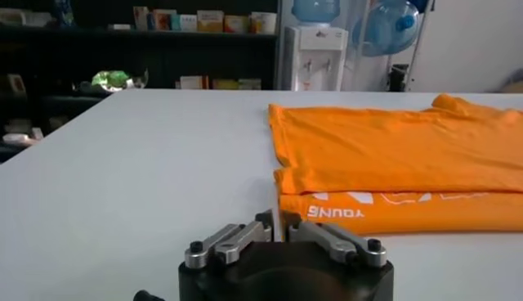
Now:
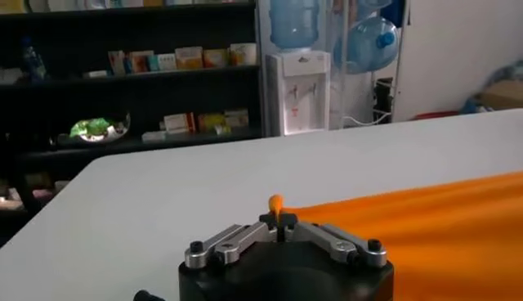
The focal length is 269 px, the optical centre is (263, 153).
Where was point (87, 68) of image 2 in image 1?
[111, 20]
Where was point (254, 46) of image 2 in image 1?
[274, 16]
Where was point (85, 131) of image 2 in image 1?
[105, 81]
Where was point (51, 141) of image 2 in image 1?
[73, 87]
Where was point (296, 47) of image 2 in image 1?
[315, 22]
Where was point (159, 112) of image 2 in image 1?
[177, 72]
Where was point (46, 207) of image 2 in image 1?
[80, 116]
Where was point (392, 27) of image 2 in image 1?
[415, 12]
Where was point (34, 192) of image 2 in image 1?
hidden
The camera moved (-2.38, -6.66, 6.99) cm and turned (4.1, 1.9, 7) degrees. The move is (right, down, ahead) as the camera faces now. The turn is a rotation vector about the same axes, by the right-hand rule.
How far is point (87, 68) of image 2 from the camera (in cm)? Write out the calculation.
Match in image 1: (111, 20)
Lens distortion: small
Without the rotation = (111, 20) rotated by (-4.1, -1.9, -7) degrees = (90, 60)
Shift in y = 60 − 68 = -8 px, too small to triangulate
Estimated depth ≈ 160.8 cm
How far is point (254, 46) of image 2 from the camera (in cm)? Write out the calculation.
Match in image 1: (274, 16)
Lens distortion: small
Without the rotation = (274, 16) rotated by (-4.1, -1.9, -7) degrees = (250, 40)
Shift in y = 40 − 46 = -6 px, too small to triangulate
Estimated depth ≈ 143.5 cm
